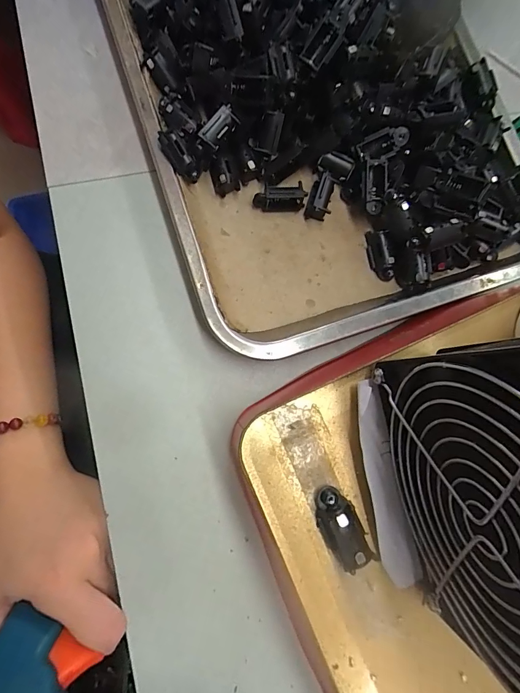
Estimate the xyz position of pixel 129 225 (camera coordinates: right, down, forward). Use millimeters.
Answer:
(-90, -84, 246)

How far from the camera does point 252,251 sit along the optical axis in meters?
0.25

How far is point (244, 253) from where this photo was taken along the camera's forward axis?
0.832 ft

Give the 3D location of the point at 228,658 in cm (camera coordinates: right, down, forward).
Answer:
(-2.0, 18.4, 23.1)

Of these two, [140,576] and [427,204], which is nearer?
[140,576]

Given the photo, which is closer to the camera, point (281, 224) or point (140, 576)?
point (140, 576)

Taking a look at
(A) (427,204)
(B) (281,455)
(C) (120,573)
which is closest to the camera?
(B) (281,455)

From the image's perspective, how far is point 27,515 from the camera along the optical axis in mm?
232

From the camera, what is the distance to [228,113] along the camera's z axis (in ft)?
0.74

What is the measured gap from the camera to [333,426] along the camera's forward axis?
7.55 inches

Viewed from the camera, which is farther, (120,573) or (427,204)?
(427,204)

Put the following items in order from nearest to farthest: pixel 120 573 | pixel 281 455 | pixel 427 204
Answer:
pixel 281 455 → pixel 120 573 → pixel 427 204

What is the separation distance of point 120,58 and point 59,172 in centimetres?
9.2

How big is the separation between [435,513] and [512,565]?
0.04 m

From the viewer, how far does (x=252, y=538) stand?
0.791 feet

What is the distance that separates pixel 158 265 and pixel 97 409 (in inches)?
4.01

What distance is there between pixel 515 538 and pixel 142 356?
20.7 cm

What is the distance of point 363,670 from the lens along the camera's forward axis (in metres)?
0.18

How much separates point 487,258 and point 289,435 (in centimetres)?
20.2

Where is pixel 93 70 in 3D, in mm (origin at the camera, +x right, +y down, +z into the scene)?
(-123, -204, 257)

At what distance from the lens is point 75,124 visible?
9.73 inches

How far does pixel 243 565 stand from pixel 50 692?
0.362 feet

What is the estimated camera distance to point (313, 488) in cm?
18.6
